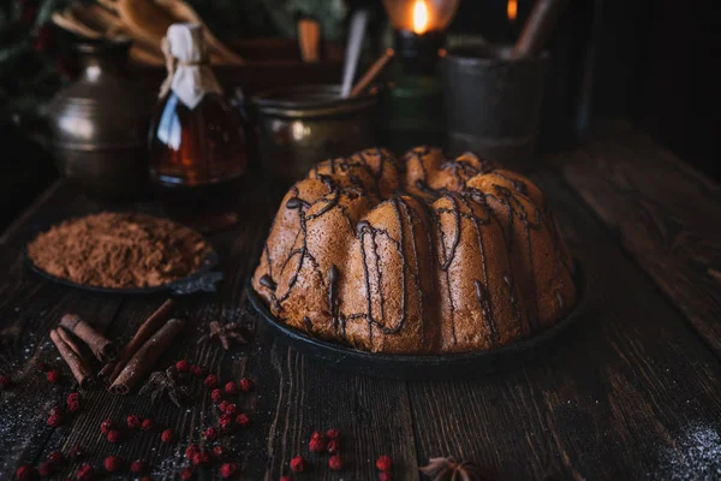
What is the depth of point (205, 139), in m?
0.879
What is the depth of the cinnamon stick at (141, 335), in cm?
72.7
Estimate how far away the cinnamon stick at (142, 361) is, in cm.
70.4
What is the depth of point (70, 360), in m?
0.702
